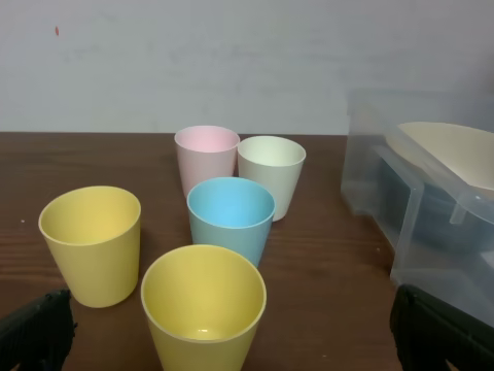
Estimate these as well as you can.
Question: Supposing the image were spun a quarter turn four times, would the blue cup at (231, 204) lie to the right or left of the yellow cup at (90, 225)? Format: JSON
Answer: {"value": "right"}

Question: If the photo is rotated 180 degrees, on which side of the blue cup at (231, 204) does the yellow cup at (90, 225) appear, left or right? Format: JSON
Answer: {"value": "right"}

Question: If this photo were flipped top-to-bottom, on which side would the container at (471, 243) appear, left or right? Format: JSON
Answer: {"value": "right"}

